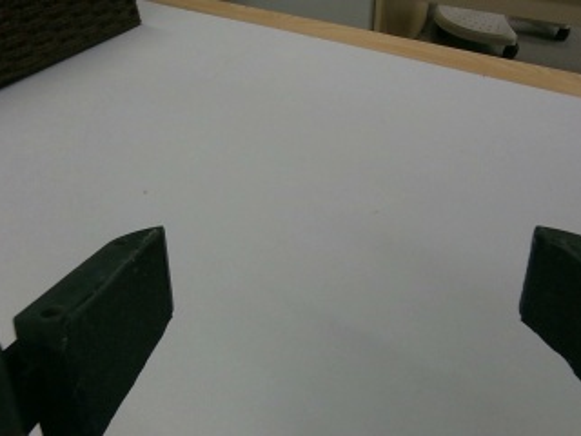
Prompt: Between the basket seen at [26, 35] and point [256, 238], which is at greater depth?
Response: basket seen at [26, 35]

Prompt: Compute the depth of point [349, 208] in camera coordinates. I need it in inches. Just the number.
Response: 10.3

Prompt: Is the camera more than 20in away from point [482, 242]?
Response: nope

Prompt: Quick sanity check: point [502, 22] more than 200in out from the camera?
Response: nope

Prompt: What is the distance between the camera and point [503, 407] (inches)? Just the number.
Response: 6.6

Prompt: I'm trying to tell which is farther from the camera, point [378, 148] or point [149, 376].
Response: point [378, 148]

